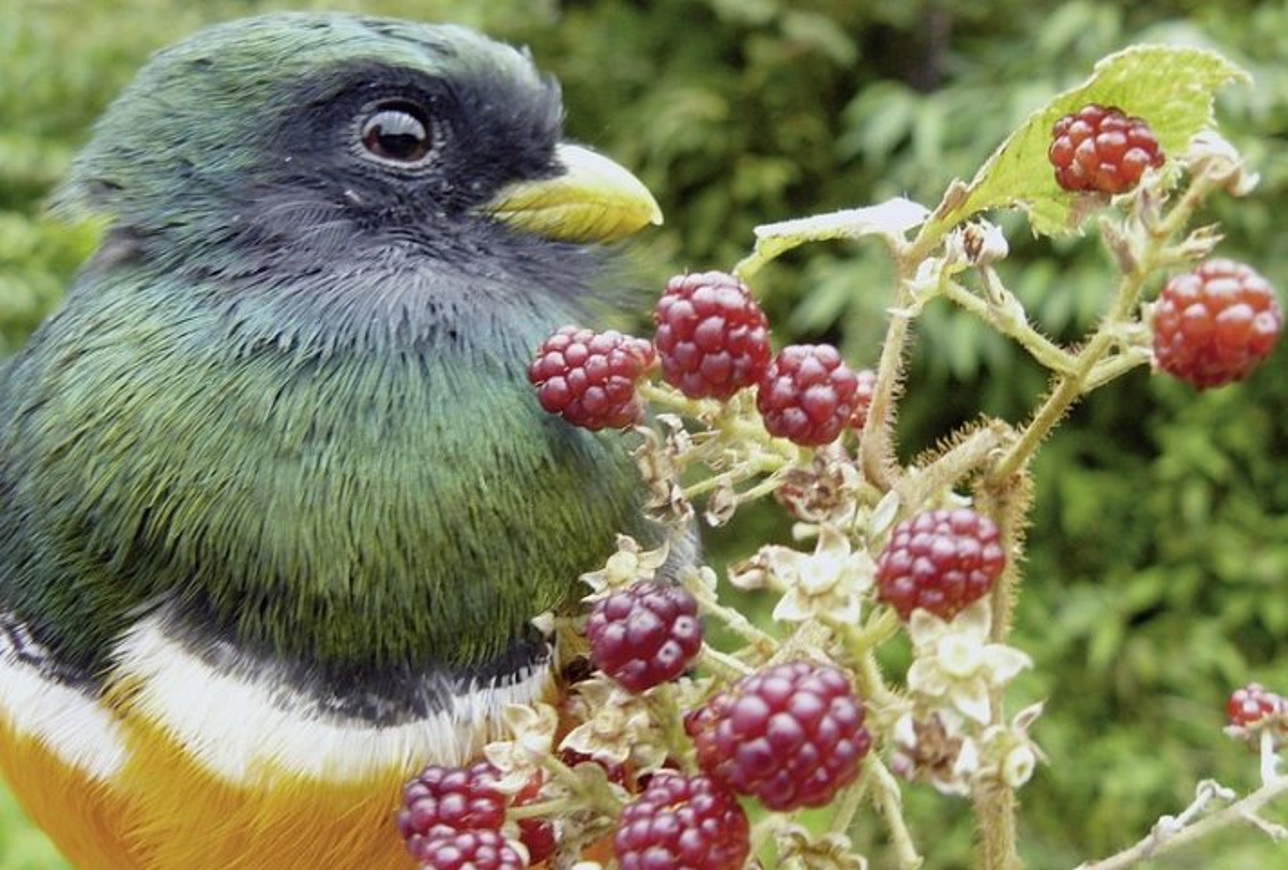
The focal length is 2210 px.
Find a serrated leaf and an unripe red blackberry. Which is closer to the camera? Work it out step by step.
Serrated leaf: pixel (1118, 85), depth ~ 19.4 cm
Unripe red blackberry: pixel (784, 735), depth ~ 17.0 cm
Compare the depths: 17.0 < 19.4
Answer: unripe red blackberry
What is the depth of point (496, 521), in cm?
21.3
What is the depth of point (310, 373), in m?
0.219
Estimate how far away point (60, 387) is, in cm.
22.7
